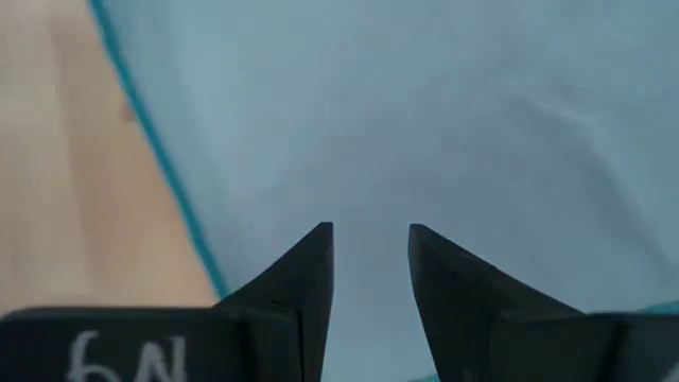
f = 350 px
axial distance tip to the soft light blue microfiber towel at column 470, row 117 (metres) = 0.037
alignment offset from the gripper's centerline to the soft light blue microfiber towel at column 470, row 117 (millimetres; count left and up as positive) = (-39, 36)
